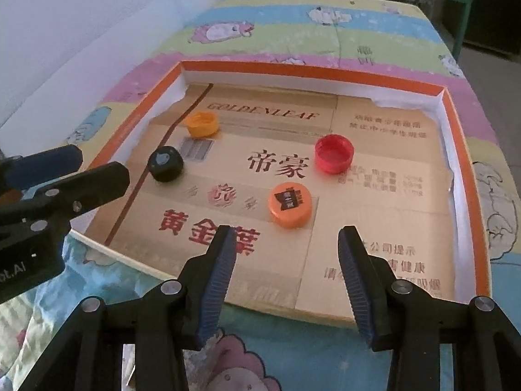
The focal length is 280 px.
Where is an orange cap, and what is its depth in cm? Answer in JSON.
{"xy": [290, 200], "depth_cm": 18.7}
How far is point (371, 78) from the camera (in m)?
0.268
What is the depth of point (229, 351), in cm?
13.2
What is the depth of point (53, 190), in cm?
8.6
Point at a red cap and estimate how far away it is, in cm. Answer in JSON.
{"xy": [333, 150], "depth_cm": 21.8}
